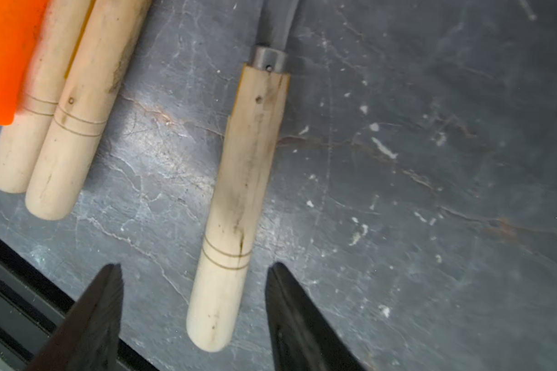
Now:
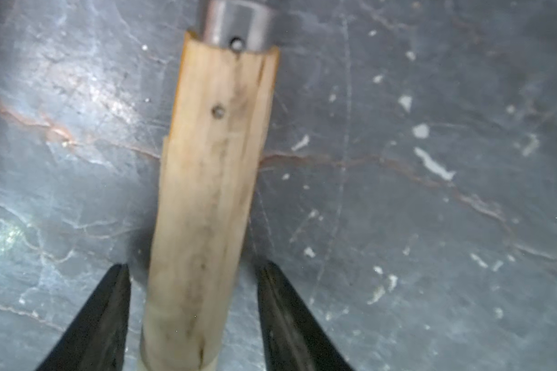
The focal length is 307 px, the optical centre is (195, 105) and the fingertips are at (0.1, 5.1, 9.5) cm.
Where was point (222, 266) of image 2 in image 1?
[256, 188]
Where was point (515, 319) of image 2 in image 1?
[451, 264]
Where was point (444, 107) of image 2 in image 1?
[386, 113]
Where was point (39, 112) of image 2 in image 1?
[156, 104]
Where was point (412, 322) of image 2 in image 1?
[380, 263]
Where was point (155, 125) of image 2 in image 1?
[220, 115]
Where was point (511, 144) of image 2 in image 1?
[429, 138]
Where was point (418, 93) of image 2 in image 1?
[370, 104]
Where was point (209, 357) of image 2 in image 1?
[245, 249]
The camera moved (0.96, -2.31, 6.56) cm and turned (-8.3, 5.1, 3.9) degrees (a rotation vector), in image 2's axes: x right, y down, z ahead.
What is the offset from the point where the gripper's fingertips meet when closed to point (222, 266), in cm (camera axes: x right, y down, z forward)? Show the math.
Match in image 1: (256, 188)
Lens distortion: small
Without the rotation = (256, 188) rotated by (8.3, -5.1, -3.9) degrees = (231, 138)
Shift in y = 138 − 266 = -128 px
Pixels from centre = 138 − 105 = 33 px
Depth = (focal length × move down − pixels from centre × move ahead) / shift = (307 × (-2.31) − 33 × 6.56) / (-128) = (-709.17 − 216.48) / (-128) = -925.65 / (-128) = 7.2 cm
Right of the camera ≈ 0.6 cm
Down from the camera ≈ 3.5 cm
Offset = (right, down, depth) − fingertips = (0.6, 3.5, 7.2) − (0.1, 5.1, 9.5) = (0.5, -1.6, -2.3) cm
Would closing now pinch that exact spot? no
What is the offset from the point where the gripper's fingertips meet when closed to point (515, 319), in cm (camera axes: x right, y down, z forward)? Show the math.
Match in image 1: (451, 264)
Lens distortion: small
Without the rotation = (451, 264) rotated by (8.3, -5.1, -3.9) degrees = (403, 189)
Shift in y = 189 − 319 = -130 px
Pixels from centre = 189 − 105 = 84 px
Depth = (focal length × move down − pixels from centre × move ahead) / shift = (307 × (-2.31) − 84 × 6.56) / (-130) = (-709.17 − 551.04) / (-130) = -1260.21 / (-130) = 9.7 cm
Right of the camera ≈ 10.2 cm
Down from the camera ≈ 6.3 cm
Offset = (right, down, depth) − fingertips = (10.2, 6.3, 9.7) − (0.1, 5.1, 9.5) = (10.1, 1.2, 0.2) cm
Would closing now pinch that exact spot? no
